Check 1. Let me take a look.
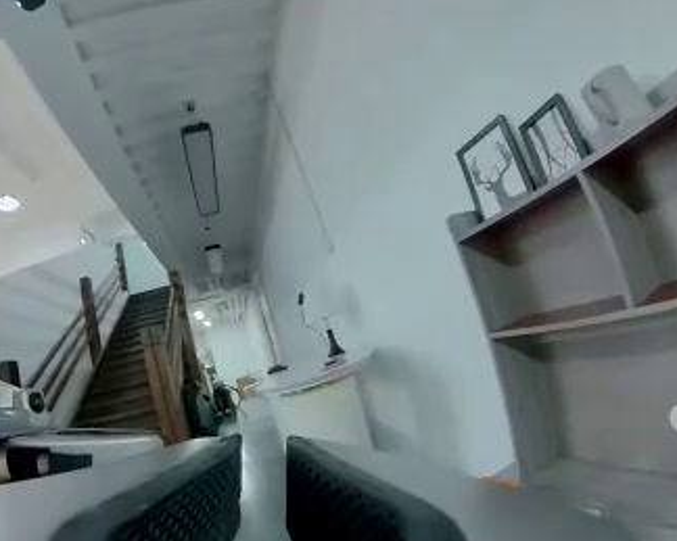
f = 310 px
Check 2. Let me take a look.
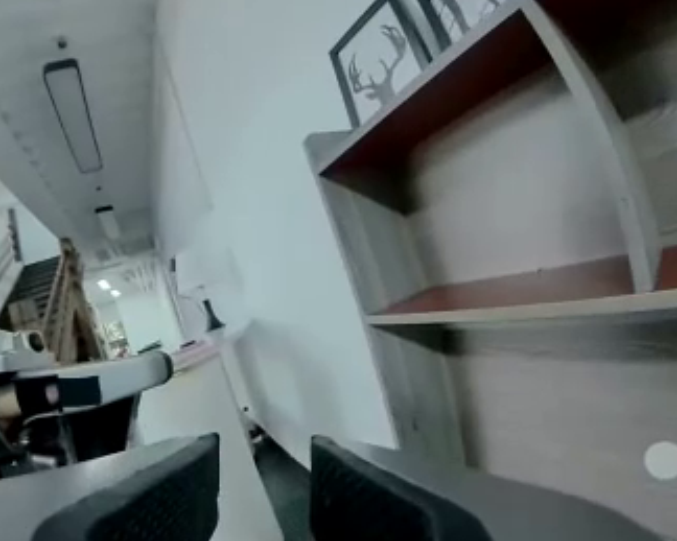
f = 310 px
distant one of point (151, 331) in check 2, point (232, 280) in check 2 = point (151, 331) in check 2
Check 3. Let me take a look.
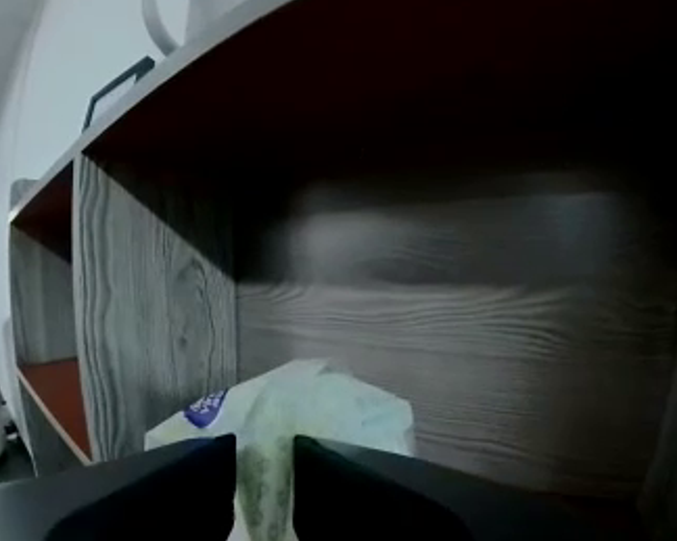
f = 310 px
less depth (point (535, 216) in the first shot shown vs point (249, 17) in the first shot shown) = point (535, 216) in the first shot shown
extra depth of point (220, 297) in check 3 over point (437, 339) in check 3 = 0.06m
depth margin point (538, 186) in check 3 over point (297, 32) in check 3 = 0.08m
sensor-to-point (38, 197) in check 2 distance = 2.14m
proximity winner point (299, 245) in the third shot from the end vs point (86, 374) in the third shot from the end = point (299, 245) in the third shot from the end
